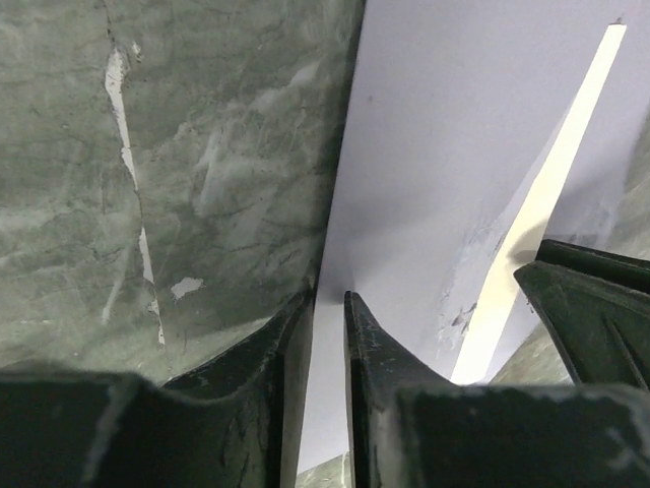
the spot at (71, 440) camera range ... 3.2 cm
the spot at (156, 24) z distance from camera ... 8.6 cm
the spot at (401, 113) depth estimate ... 12.5 cm
the spot at (595, 178) depth (from camera) ... 19.3 cm
further back: the spot at (578, 146) or the spot at (167, 141) ... the spot at (578, 146)
the spot at (129, 227) distance from viewpoint ... 10.8 cm
